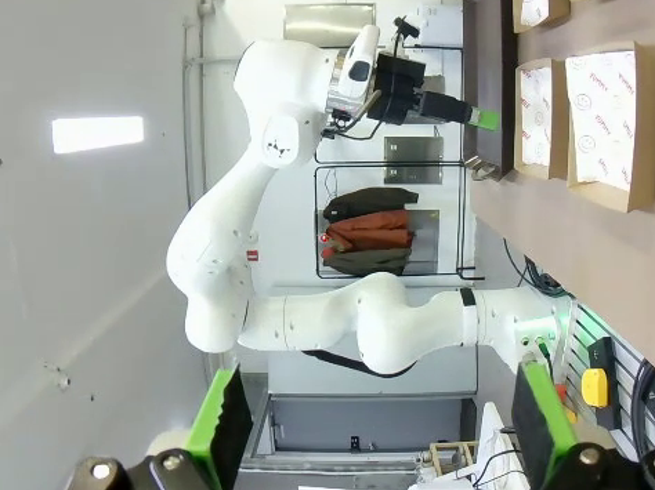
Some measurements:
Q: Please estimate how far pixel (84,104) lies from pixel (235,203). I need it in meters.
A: 2.34m
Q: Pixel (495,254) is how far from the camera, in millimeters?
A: 3777mm
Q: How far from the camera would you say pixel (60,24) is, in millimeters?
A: 2263mm
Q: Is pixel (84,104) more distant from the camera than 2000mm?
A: yes
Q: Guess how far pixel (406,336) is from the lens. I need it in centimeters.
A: 90cm
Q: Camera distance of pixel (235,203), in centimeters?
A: 80cm
